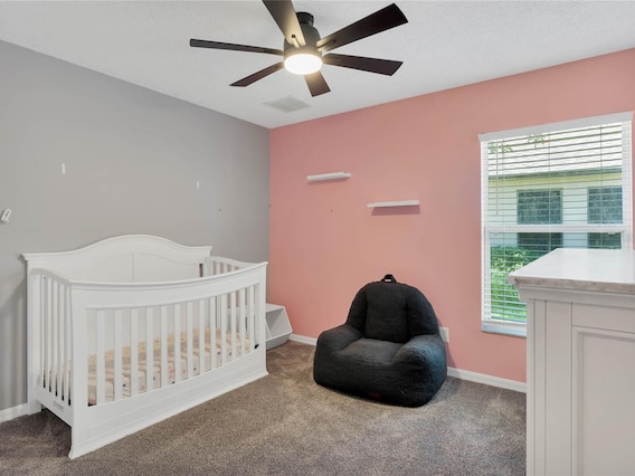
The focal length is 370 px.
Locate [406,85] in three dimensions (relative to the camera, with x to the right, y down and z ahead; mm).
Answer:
(742, -1278, 3118)

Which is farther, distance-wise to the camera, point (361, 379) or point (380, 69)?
point (361, 379)

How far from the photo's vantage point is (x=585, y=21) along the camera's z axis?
2.19 m

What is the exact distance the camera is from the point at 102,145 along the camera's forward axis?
2.87m

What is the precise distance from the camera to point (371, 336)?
3.19 meters

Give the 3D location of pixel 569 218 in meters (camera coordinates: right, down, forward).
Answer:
(1.85, -0.14, 2.77)

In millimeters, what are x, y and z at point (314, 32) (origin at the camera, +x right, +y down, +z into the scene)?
(-17, -1108, 1996)

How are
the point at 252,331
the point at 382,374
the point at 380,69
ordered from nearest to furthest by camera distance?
the point at 380,69 → the point at 382,374 → the point at 252,331

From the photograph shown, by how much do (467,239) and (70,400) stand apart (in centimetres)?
302

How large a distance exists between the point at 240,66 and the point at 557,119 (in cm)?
237

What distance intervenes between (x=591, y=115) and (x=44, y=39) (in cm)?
373

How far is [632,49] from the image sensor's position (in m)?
2.52

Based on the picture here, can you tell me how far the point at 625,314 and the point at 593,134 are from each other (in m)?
2.32

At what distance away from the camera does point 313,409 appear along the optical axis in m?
2.55

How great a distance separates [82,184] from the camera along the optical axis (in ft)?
9.04

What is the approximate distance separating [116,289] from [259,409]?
1.24m

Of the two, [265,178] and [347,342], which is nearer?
[347,342]

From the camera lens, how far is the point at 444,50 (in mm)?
2519

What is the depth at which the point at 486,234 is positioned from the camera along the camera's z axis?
3107 mm

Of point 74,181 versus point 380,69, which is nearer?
point 380,69

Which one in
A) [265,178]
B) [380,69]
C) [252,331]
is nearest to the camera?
[380,69]

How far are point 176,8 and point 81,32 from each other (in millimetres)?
735

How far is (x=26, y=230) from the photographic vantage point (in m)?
2.46
